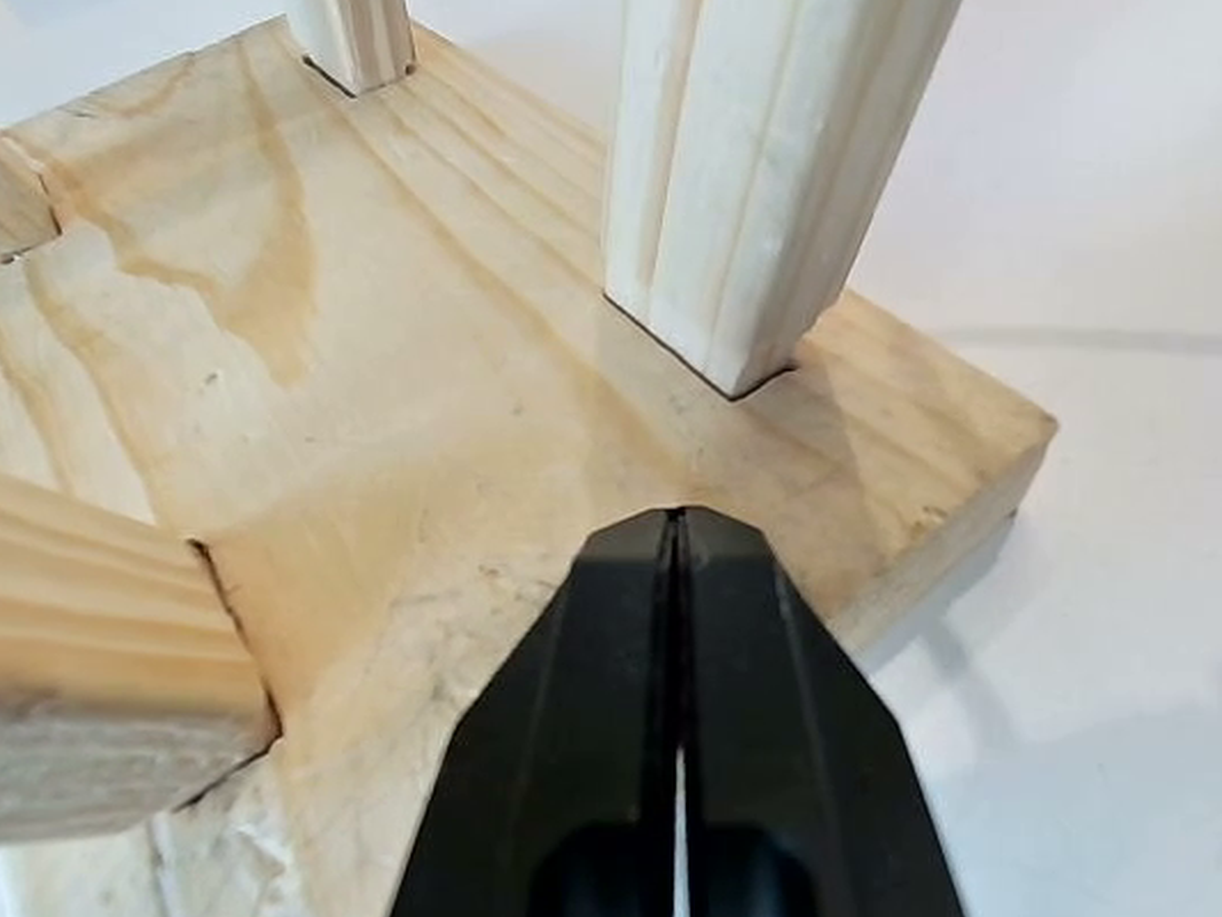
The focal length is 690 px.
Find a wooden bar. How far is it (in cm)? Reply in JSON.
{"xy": [90, 686], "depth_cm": 7.1}
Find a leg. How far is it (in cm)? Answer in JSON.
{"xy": [794, 8], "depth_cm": 8.2}
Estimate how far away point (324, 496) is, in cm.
11.6
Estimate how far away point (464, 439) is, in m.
0.120
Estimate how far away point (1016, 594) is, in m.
0.129
